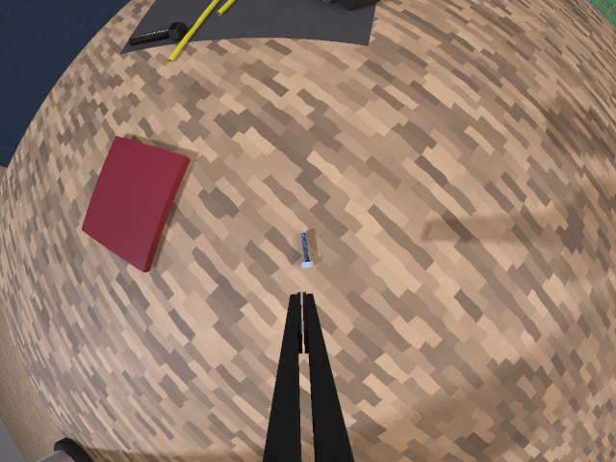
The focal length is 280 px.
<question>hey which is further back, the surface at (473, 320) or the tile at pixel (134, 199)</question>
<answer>the tile at pixel (134, 199)</answer>
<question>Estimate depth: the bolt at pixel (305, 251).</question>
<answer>roughly 0.171 m</answer>
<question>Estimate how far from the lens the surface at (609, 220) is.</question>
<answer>roughly 0.142 m</answer>
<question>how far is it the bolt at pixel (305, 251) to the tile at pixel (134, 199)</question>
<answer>roughly 0.144 m</answer>
